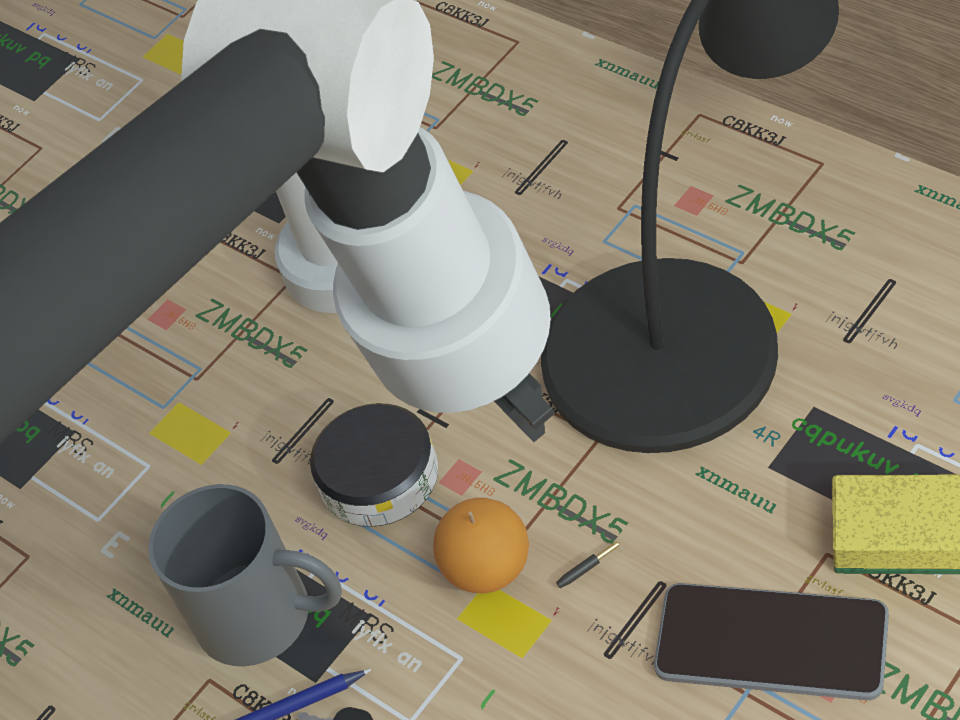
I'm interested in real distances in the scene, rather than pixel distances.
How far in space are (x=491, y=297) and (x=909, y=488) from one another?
51.1 cm

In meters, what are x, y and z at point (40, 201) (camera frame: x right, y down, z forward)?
(-0.128, -0.046, 0.539)

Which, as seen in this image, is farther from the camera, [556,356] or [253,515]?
[556,356]

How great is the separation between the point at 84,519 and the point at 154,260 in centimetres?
80.6

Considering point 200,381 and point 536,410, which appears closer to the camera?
point 536,410

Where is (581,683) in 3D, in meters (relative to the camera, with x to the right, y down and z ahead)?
(0.064, 0.205, 1.171)

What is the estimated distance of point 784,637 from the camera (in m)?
1.16

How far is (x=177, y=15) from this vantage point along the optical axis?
1.64 meters

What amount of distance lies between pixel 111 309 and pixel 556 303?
0.85m

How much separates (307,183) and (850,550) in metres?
0.59

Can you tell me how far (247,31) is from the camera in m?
0.63

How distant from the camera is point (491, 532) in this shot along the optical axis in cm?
118.5

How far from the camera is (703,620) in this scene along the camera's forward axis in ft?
3.85

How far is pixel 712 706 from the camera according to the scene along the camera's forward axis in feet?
3.76

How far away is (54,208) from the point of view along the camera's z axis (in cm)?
53.6

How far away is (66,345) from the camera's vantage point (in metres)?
0.52

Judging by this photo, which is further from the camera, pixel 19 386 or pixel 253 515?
pixel 253 515
